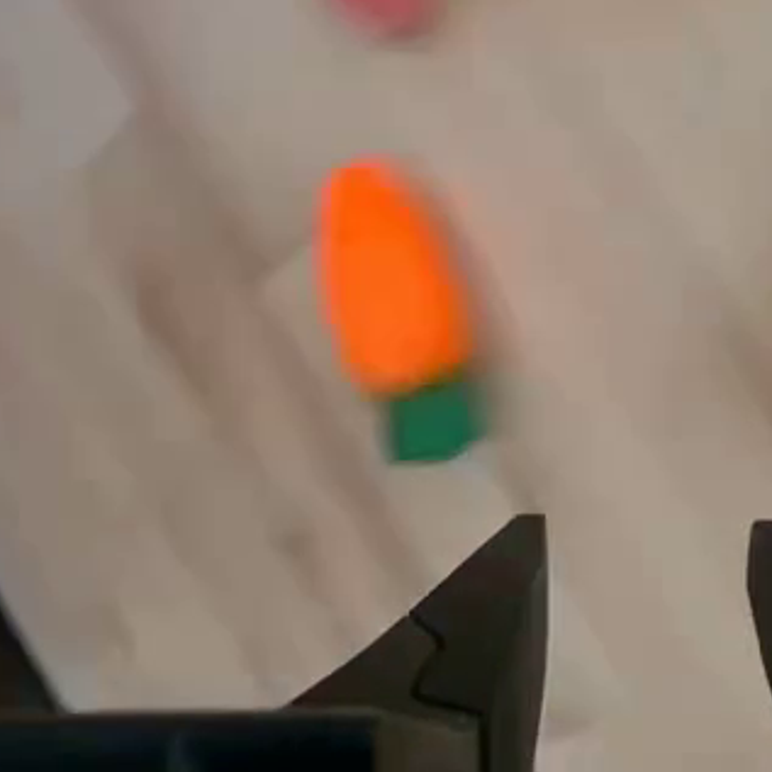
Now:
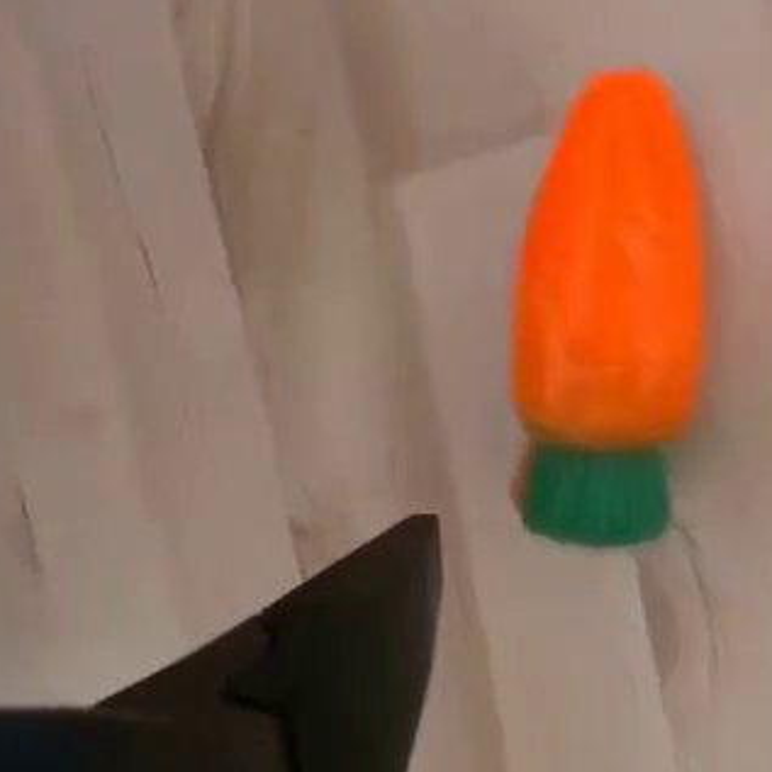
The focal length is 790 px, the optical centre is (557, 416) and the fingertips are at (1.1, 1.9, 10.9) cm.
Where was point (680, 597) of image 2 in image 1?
[530, 481]
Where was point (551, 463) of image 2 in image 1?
[396, 414]
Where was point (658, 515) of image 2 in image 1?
[478, 423]
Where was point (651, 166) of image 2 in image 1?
[381, 215]
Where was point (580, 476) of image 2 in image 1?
[417, 415]
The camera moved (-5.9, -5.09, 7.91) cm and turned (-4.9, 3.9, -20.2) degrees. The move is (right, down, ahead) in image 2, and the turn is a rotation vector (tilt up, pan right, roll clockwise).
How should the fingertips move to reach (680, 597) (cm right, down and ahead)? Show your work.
Match in image 1: (530, 481)
Lens distortion: small
With the camera's turn undone = (530, 481) rotated by (4.9, -3.9, 20.2) degrees = (468, 392)
Disparity in x = 468 - 680 = -212 px
Pixels from centre = 468 - 557 = -89 px
Depth = (focal length * move right - pixels from centre * move ahead) / disparity = (790 * (-5.9) - (-89) * 7.91) / (-212) = (-4661 - (-703.99)) / (-212) = -3957.01 / (-212) = 18.7 cm
Right of the camera = (x - centre x) * depth / focal length = (680 - 557) * 18.7 / 790 = 2.9 cm
Down from the camera = (y - centre y) * depth / focal length = (597 - 416) * 18.7 / 790 = 4.3 cm
Offset = (right, down, depth) - fingertips = (2.9, 4.3, 18.7) - (1.1, 1.9, 10.9) = (1.8, 2.4, 7.8) cm
Between the fingers? no
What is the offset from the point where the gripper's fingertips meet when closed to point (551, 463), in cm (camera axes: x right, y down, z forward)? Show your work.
Match in image 1: (396, 414)
Lens distortion: small
With the camera's turn undone = (396, 414) rotated by (4.9, -3.9, 20.2) degrees = (362, 281)
Disparity in x = 362 - 551 = -189 px
Pixels from centre = 362 - 557 = -195 px
Depth = (focal length * move right - pixels from centre * move ahead) / disparity = (790 * (-5.9) - (-195) * 7.91) / (-189) = (-4661 - (-1542.45)) / (-189) = -3118.55 / (-189) = 16.5 cm
Right of the camera = (x - centre x) * depth / focal length = (551 - 557) * 16.5 / 790 = -0.1 cm
Down from the camera = (y - centre y) * depth / focal length = (463 - 416) * 16.5 / 790 = 1.0 cm
Offset = (right, down, depth) - fingertips = (-0.1, 1.0, 16.5) - (1.1, 1.9, 10.9) = (-1.2, -0.9, 5.6) cm
Between the fingers? no
